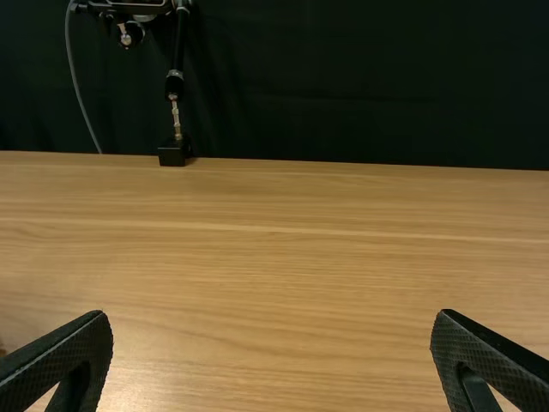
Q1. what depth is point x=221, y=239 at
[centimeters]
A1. 40.3 centimeters

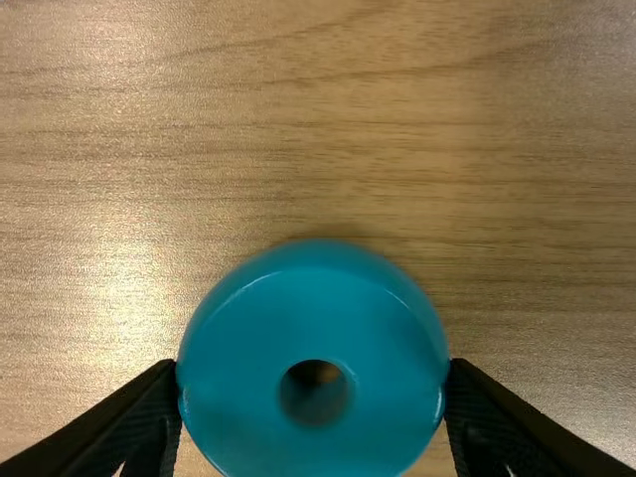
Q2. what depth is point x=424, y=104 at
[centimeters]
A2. 9.0 centimeters

